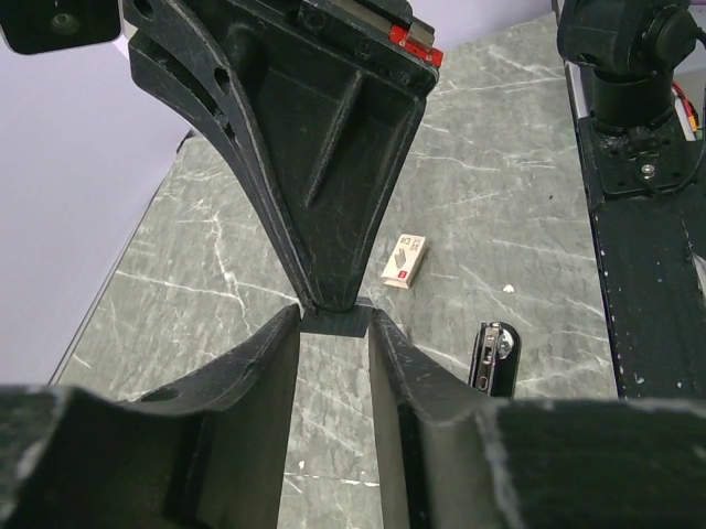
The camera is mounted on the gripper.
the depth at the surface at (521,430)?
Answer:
3.3 cm
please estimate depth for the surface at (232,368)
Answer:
9.2 cm
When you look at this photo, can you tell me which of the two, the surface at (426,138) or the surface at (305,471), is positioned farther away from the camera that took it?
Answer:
the surface at (426,138)
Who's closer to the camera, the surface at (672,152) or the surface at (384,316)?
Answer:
the surface at (384,316)
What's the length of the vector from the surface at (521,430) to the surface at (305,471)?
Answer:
39.2 cm
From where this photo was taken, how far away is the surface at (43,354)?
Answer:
65.5 cm
